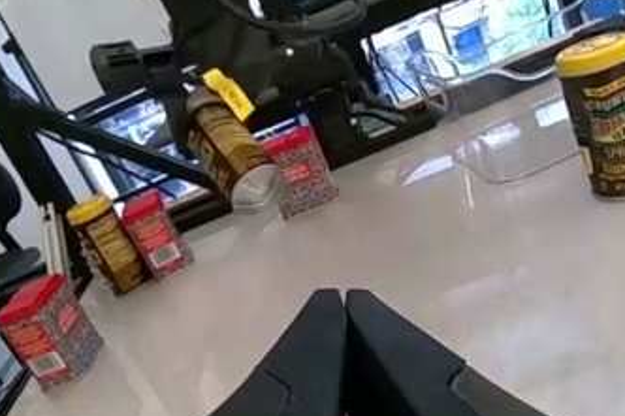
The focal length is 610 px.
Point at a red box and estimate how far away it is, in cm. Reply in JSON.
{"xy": [42, 320], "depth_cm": 51.8}
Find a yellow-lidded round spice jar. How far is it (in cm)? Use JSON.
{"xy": [599, 61], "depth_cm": 39.7}
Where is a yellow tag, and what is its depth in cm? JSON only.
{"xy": [217, 80], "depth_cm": 48.0}
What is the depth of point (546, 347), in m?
0.337
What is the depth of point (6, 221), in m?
2.119
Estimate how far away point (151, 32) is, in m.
3.361
